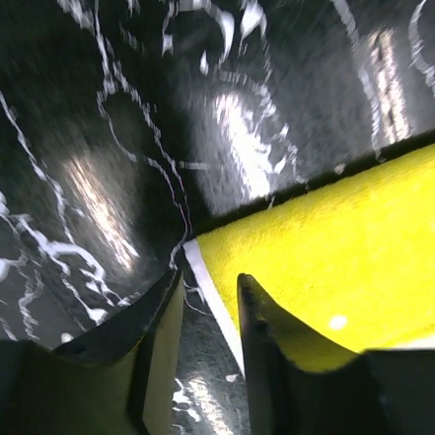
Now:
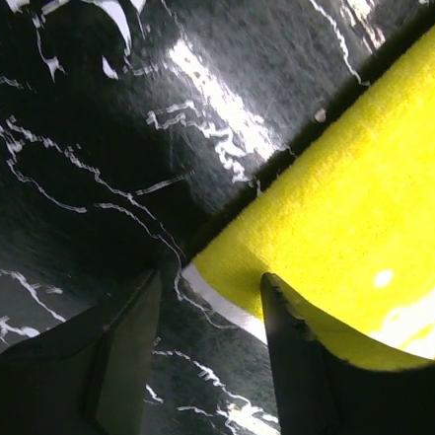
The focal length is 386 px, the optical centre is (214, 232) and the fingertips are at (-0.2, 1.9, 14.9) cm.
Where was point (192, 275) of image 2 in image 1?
[191, 249]
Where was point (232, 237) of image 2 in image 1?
[237, 229]
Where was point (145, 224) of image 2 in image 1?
[174, 191]
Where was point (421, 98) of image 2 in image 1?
[418, 185]
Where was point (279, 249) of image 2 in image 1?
[270, 255]
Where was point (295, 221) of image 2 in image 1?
[290, 237]
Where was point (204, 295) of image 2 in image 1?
[193, 270]
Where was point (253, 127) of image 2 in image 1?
[288, 154]
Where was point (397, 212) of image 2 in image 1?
[369, 269]
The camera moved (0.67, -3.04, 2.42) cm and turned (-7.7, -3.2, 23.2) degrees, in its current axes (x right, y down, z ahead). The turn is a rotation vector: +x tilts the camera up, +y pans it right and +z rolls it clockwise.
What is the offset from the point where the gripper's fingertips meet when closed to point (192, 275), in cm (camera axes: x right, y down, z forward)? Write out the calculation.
Same point in image 1: (191, 249)
Lens distortion: small
Corrected for the turn = (191, 249) rotated by (7.7, 3.2, -23.2) degrees = (210, 202)
Disparity in y = 202 − 275 = -73 px
Pixels from centre = 202 − 232 = -30 px
Depth = (focal length × move down − pixels from centre × move ahead) / disparity = (386 × (-3.04) − (-30) × 2.42) / (-73) = (-1173.44 − (-72.6)) / (-73) = -1100.84 / (-73) = 15.1 cm
Right of the camera = (x − centre x) × depth / focal length = (192 − 214) × 15.1 / 386 = -0.9 cm
Down from the camera = (y − centre y) × depth / focal length = (275 − 232) × 15.1 / 386 = 1.7 cm
From the fingertips = (right, down, depth) − fingertips = (-0.9, 1.7, 15.1) − (-0.2, 1.9, 14.9) = (-0.7, -0.2, 0.2) cm
Between the fingers? yes
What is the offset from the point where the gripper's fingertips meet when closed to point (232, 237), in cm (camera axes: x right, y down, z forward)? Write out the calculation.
Same point in image 1: (237, 229)
Lens distortion: small
Corrected for the turn = (237, 229) rotated by (7.7, 3.2, -23.2) degrees = (245, 165)
Disparity in y = 165 − 237 = -72 px
Pixels from centre = 165 − 232 = -67 px
Depth = (focal length × move down − pixels from centre × move ahead) / disparity = (386 × (-3.04) − (-67) × 2.42) / (-72) = (-1173.44 − (-162.14)) / (-72) = -1011.3 / (-72) = 14.0 cm
Right of the camera = (x − centre x) × depth / focal length = (232 − 214) × 14.0 / 386 = 0.7 cm
Down from the camera = (y − centre y) × depth / focal length = (237 − 232) × 14.0 / 386 = 0.2 cm
From the fingertips = (right, down, depth) − fingertips = (0.7, 0.2, 14.0) − (-0.2, 1.9, 14.9) = (0.9, -1.7, -0.9) cm
Between the fingers? no
